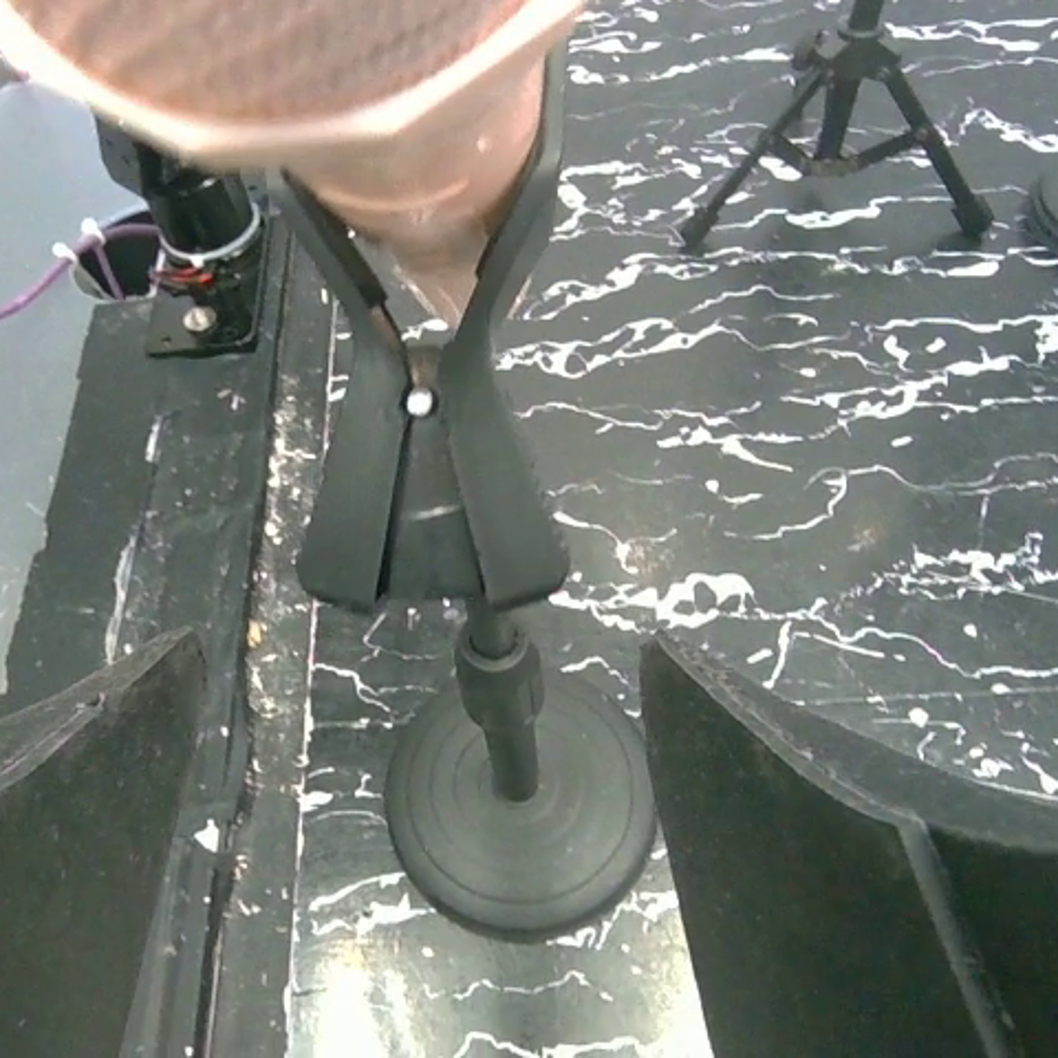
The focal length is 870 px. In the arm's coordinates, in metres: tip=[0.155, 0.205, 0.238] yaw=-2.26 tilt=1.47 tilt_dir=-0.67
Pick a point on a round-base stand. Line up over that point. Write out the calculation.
Round-base stand: pixel (530, 869)
Spot straight below the gripper: (417, 652)
Error right in the picture ≈ 0.016 m
Error up in the picture ≈ 0.014 m (as if seen from straight overhead; perspective puts the point's pixel below the landing spot)
Picture right, in the arm's axes = (cos(yaw), sin(yaw)) = (cos(-2.26), sin(-2.26)) = (-0.636, -0.772)
Picture up, in the arm's axes = (-sin(yaw), cos(yaw)) = (0.772, -0.636)
Move = error right × picture right + error up × picture up = 0.016 × (-0.636, -0.772) + 0.014 × (0.772, -0.636) = (0.001, -0.021) m
Goal = tip + move = (0.155, 0.205) + (0.001, -0.021) = (0.156, 0.184) m
Distance to move = √(0.001² + (-0.021)²) = 0.021 m
Lined up already (within 0.02 m)? 0.021 ≥ 0.02, so no
